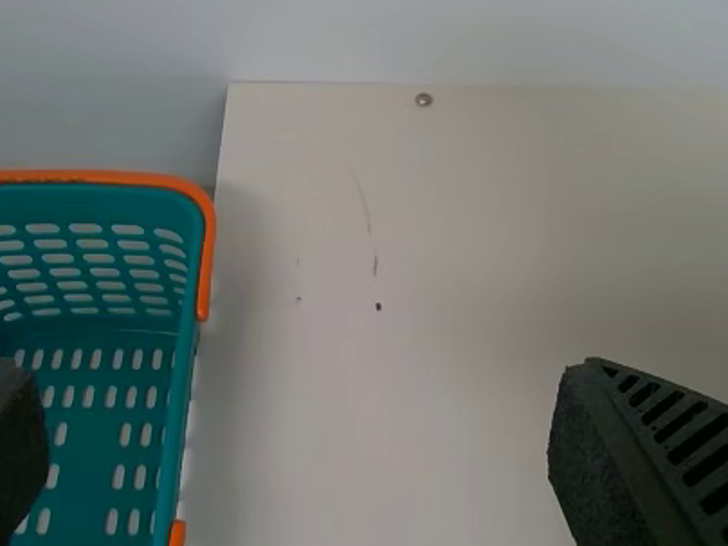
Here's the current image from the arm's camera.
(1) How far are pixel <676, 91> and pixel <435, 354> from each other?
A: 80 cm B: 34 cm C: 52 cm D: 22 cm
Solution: B
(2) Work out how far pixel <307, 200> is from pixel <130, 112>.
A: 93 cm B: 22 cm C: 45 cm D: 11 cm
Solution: B
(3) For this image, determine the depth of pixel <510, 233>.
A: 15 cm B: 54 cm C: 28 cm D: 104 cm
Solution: B
